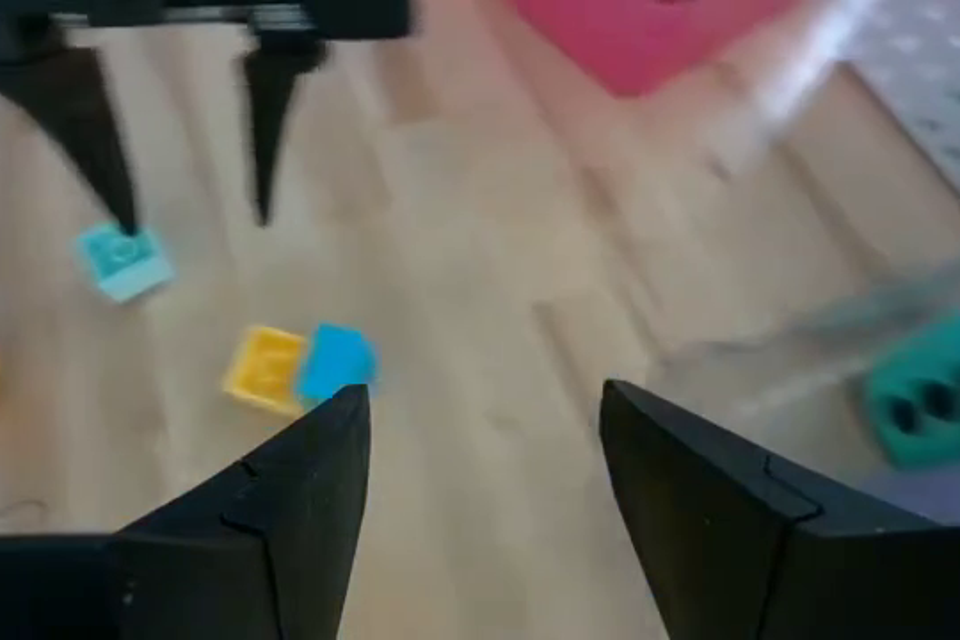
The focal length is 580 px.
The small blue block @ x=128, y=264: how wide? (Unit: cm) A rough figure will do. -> 3cm
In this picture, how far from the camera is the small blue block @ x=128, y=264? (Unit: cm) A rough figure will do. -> 27cm
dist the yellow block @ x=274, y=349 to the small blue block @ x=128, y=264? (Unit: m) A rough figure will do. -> 0.08m
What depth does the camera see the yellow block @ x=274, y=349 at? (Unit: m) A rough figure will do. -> 0.25m
